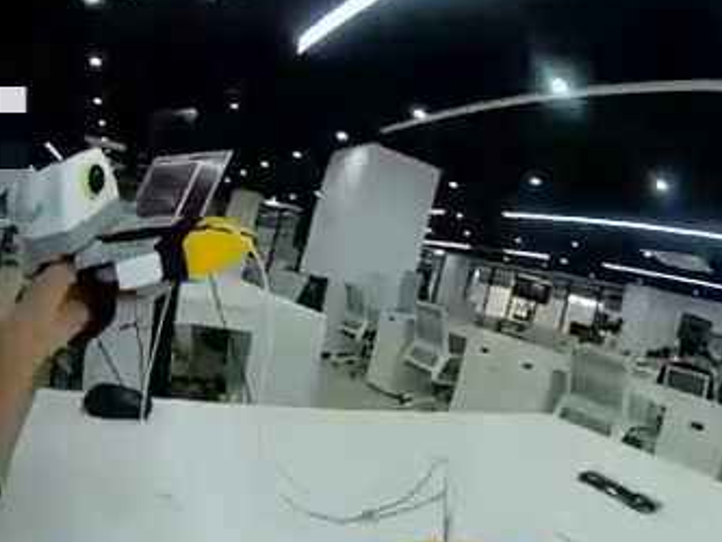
- distance camera to the surface at column 174, row 458: 0.46 m
- camera-nearest of the surface at column 404, row 152 and the surface at column 102, row 298: The surface at column 102, row 298
- closer: the surface at column 560, row 126 or the surface at column 207, row 341: The surface at column 207, row 341
- the surface at column 365, row 83 camera range: 4.13 m
